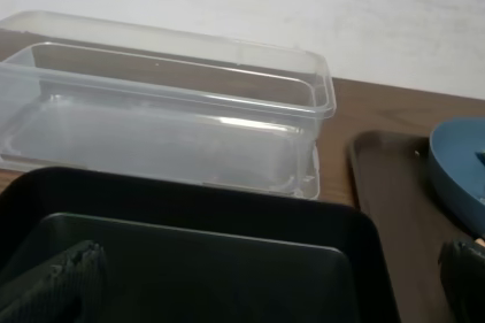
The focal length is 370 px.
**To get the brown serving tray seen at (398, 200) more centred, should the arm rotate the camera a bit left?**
No.

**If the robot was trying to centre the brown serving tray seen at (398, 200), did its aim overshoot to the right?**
No.

